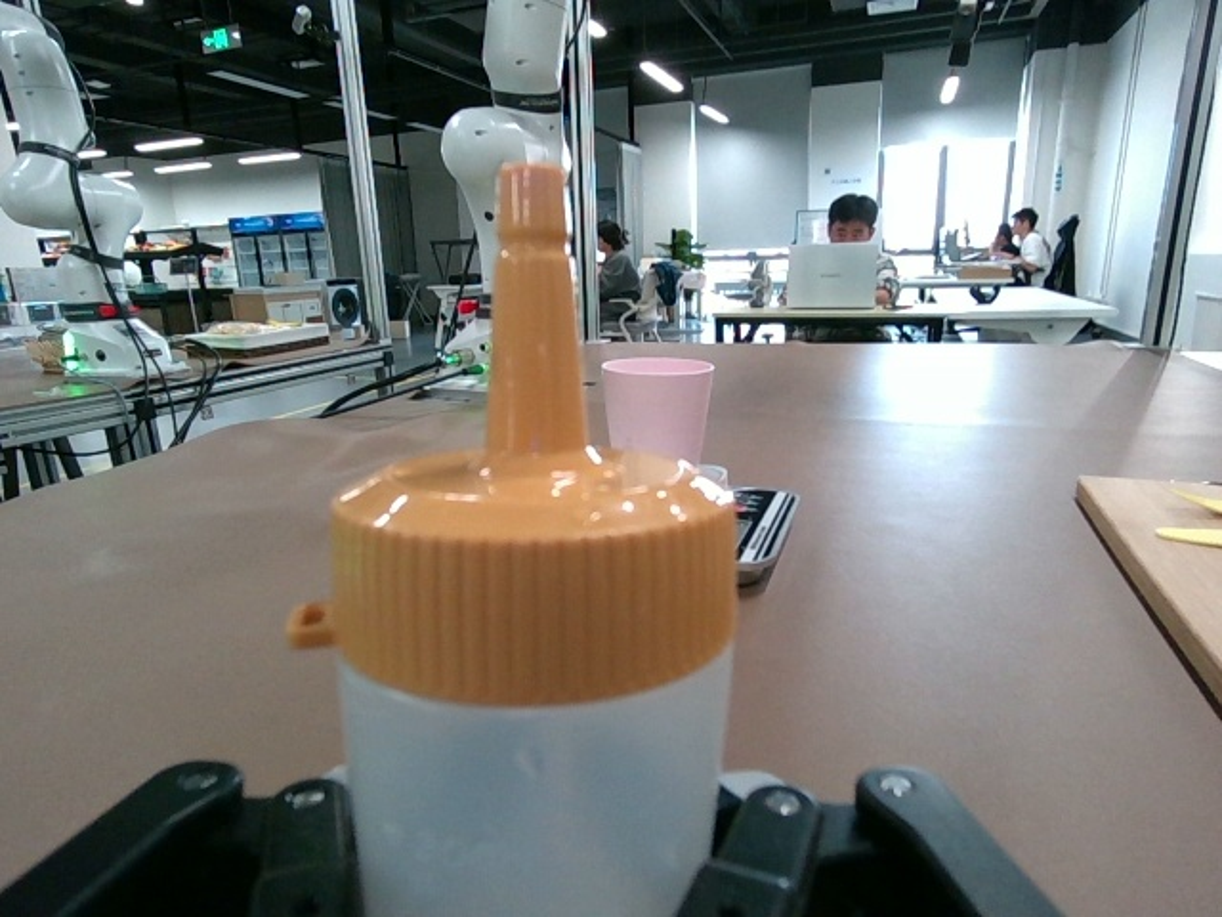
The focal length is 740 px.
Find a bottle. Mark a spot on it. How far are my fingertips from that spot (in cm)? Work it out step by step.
Where the fingertips would meet: pixel (567, 731), depth ≈ 16.4 cm
Bottle: pixel (527, 619), depth ≈ 7.1 cm
Ahead = object depth - fingertip depth = 7.1 - 16.4 = -9.3 cm
Right of the fingertips ≈ 0.2 cm
Down from the fingertips ≈ -4.5 cm
Straight-line distance = sqrt(ahead^2 + right^2 + down^2) = sqrt((-9.3)^2 + 0.2^2 + (-4.5)^2) = 10.3 cm
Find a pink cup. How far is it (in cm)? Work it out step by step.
Location: (655, 392)
Edge pixels: (605, 399), (707, 413)
Span in pixels = sqrt((707 - 605)^2 + (413 - 399)^2) = 103 px
True span ≈ 7.0 cm
Depth = focal length * true span / span in pixels = 740 * 7.0 / 103 = 50.3 cm
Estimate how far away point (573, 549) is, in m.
0.071
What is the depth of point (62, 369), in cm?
154.0
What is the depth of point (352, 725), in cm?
8.3
